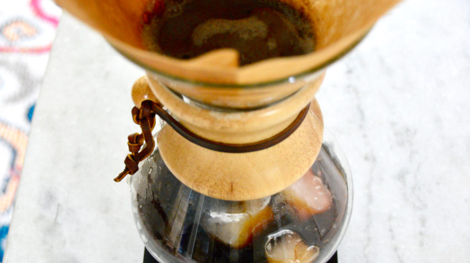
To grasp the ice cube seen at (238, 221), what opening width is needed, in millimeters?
Roughly 29 millimeters.
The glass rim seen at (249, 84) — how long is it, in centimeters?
That's around 11.1 centimeters.
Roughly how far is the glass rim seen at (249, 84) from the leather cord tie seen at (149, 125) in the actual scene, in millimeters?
roughly 134 millimeters
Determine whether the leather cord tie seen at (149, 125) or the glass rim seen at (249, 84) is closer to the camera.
The glass rim, I think.
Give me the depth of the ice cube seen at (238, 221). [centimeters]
The camera is 44.5 centimeters from the ice cube seen at (238, 221).
